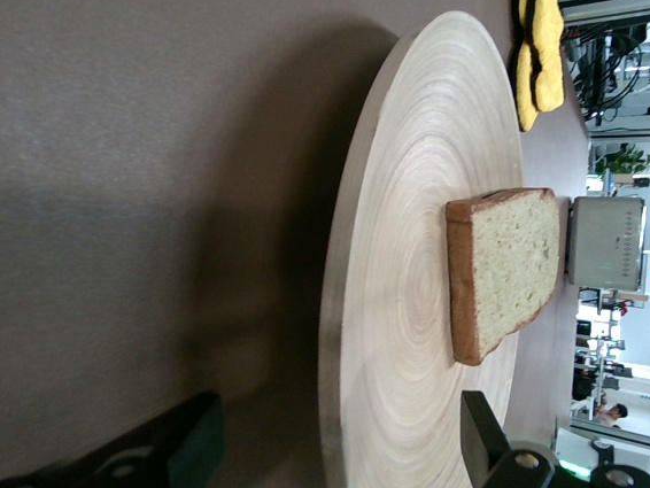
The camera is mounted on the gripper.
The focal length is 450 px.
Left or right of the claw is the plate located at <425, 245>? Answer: It's right for the plate located at <425, 245>.
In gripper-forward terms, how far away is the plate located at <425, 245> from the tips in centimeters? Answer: 11.4 centimeters from the fingertips.
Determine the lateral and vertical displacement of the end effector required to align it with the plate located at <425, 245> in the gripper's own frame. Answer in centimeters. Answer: Move 4.3 centimeters right and 4.8 centimeters up.
